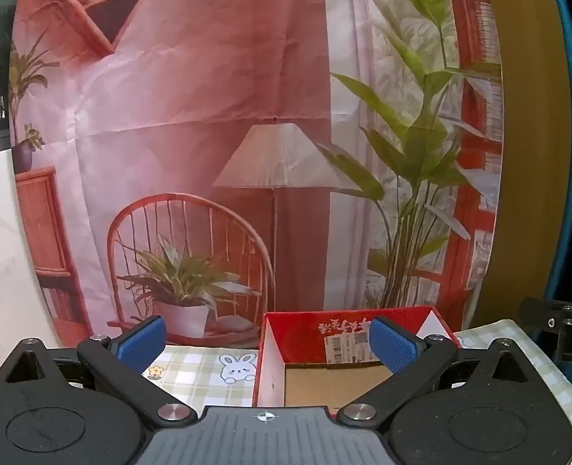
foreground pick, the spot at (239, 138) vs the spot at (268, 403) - the spot at (268, 403)
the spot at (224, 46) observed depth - 20.5 inches
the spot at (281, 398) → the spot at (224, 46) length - 24.9 inches
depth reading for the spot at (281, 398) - 17.7 inches
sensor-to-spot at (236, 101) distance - 21.5 inches
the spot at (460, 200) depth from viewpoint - 23.5 inches
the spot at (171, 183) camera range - 23.6 inches
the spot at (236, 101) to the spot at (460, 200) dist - 19.5 inches
